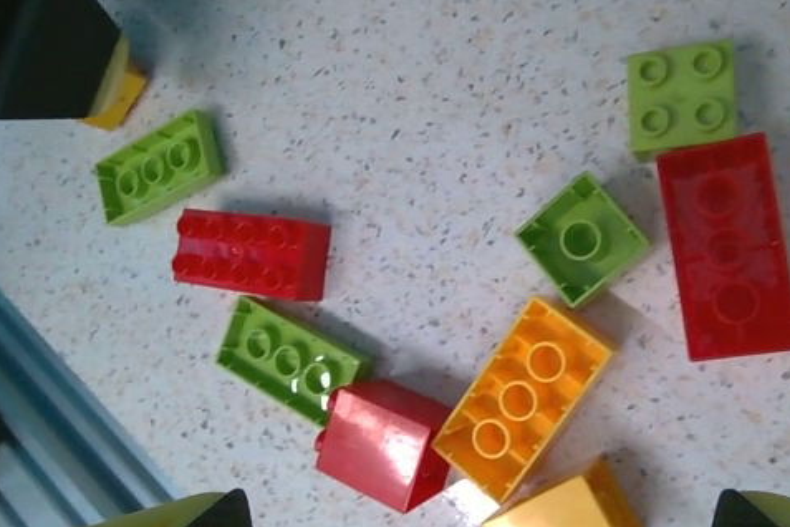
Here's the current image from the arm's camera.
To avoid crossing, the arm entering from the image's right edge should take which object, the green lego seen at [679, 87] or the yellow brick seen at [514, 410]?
the green lego
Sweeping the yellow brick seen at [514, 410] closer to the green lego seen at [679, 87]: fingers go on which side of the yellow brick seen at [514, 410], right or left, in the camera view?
left
